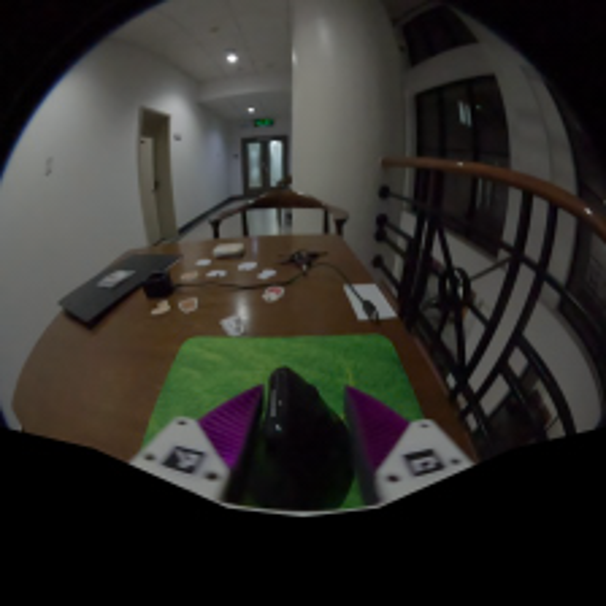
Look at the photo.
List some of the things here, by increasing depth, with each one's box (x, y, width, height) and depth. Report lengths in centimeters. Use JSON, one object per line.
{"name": "green mouse pad", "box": [141, 335, 281, 114], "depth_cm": 22.9}
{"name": "small sticker", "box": [219, 317, 24, 18], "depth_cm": 30.6}
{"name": "black cable", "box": [311, 262, 68, 63], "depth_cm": 33.0}
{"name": "small sticker", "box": [152, 300, 18, 17], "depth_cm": 34.2}
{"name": "small sticker", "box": [179, 298, 18, 16], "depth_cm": 34.3}
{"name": "black power adapter", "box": [143, 271, 30, 27], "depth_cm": 36.0}
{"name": "white paper sheet", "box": [344, 284, 54, 38], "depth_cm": 37.9}
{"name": "small sticker", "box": [262, 287, 22, 16], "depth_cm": 38.0}
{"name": "wooden chair", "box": [208, 189, 141, 49], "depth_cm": 118.9}

